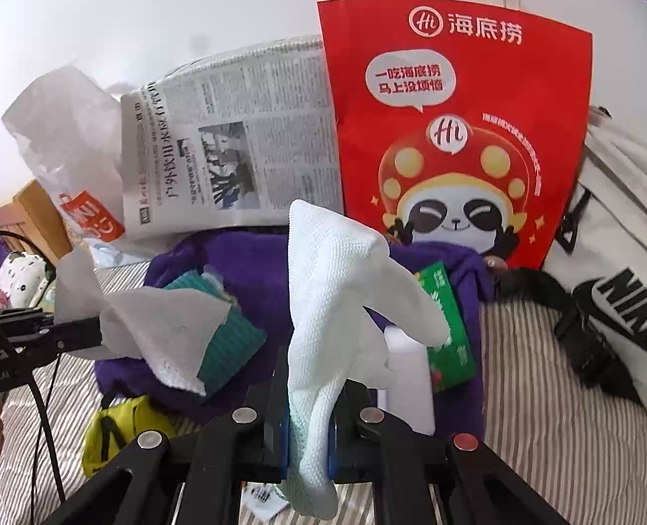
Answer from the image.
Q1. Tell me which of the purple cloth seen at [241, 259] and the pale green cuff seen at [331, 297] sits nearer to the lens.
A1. The pale green cuff

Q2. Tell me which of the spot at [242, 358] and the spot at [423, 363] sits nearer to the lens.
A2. The spot at [423, 363]

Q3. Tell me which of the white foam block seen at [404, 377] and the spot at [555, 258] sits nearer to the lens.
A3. The white foam block seen at [404, 377]

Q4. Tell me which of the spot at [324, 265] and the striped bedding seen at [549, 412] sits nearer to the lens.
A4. The spot at [324, 265]

